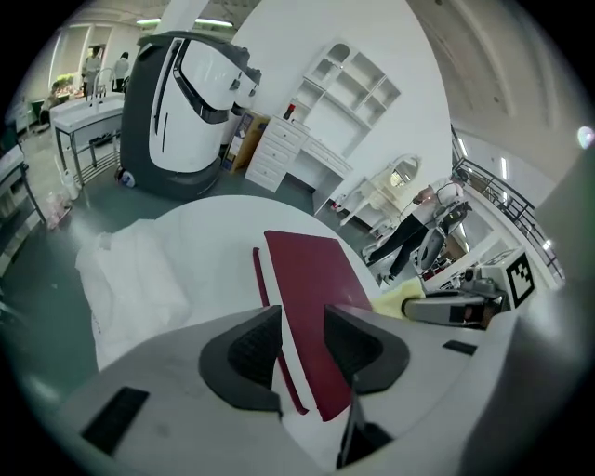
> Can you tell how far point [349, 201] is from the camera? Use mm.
Somewhere near 2233 millimeters.
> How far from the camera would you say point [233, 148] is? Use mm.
About 1180 millimeters from the camera.
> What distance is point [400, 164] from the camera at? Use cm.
Somewhere near 178.3 centimeters.
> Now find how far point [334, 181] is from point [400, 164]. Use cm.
Somewhere around 122.0 centimeters.
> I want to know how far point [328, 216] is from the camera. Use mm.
The depth is 2084 millimeters.
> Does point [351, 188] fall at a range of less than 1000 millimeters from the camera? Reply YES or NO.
NO.
